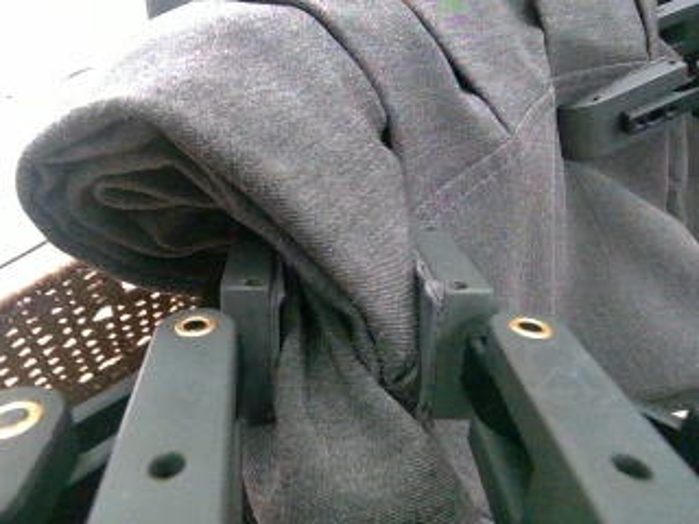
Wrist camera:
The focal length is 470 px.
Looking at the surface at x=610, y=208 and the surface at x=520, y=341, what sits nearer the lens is the surface at x=520, y=341.
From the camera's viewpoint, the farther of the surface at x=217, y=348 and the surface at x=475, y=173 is the surface at x=475, y=173.
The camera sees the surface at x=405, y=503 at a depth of 82 mm.
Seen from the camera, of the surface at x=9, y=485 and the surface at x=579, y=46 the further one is the surface at x=579, y=46.
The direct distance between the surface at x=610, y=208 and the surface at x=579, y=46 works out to 62 mm.
